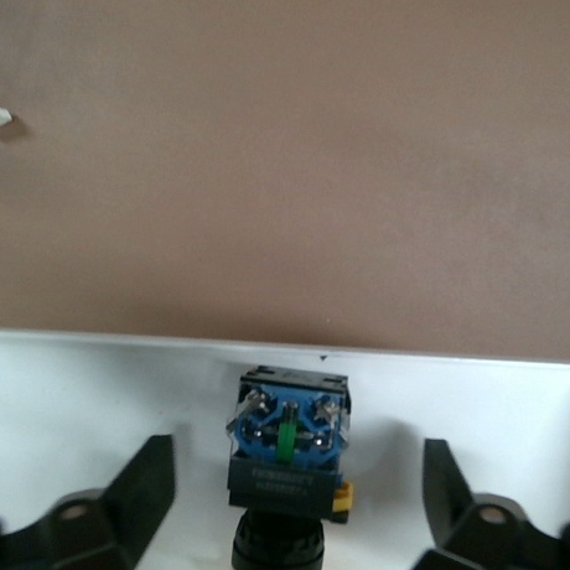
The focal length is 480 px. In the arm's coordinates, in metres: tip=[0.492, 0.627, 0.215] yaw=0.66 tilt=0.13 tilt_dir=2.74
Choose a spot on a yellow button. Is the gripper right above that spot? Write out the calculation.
Yellow button: at (290, 457)
Where the gripper would land: (302, 452)
Error right in the picture ≈ -0.001 m
Error up in the picture ≈ 0.005 m
Picture right, in the arm's axes = (cos(yaw), sin(yaw)) = (cos(0.66), sin(0.66)) = (0.790, 0.613)
Picture up, in the arm's axes = (-sin(yaw), cos(yaw)) = (-0.613, 0.790)
Move = error right * picture right + error up * picture up = -0.001 * (0.790, 0.613) + 0.005 * (-0.613, 0.790) = (-0.004, 0.003) m
Goal = tip + move = (0.492, 0.627) + (-0.004, 0.003) = (0.488, 0.630) m
Length of the move = sqrt((-0.004)^2 + 0.003^2) = 0.005 m
Lined up (within 0.02 m)? 0.005 < 0.02, so yes
